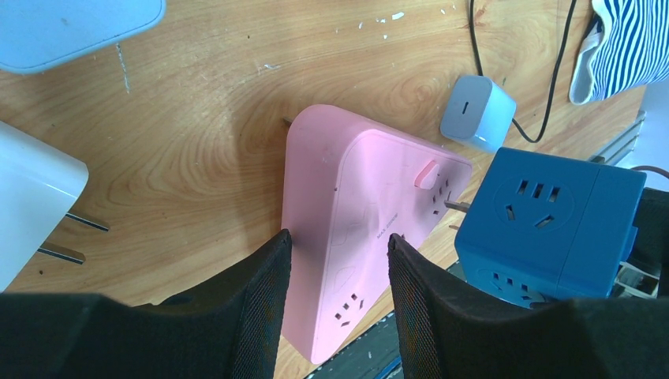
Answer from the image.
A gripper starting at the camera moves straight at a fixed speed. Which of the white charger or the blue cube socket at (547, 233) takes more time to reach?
The white charger.
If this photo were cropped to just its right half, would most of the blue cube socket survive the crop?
Yes.
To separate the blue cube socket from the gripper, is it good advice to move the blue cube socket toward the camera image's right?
Yes.
